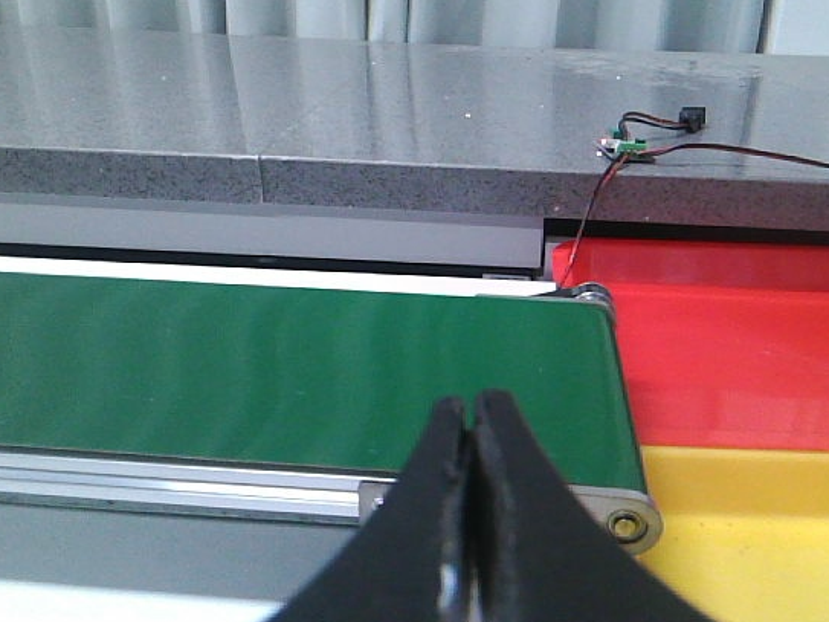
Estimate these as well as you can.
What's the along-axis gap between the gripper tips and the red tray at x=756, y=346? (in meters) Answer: 0.364 meters
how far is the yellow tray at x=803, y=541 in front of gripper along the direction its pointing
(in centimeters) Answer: 18.6 centimeters
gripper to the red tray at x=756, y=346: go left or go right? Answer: Right
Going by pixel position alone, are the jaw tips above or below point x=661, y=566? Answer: Above
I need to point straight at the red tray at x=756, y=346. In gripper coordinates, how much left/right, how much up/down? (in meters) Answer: 0.193 meters to the right and 0.173 meters down
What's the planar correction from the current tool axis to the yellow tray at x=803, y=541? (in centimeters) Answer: 15.3 centimeters to the right and 18.1 centimeters down
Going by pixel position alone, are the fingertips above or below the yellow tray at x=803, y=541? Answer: Above
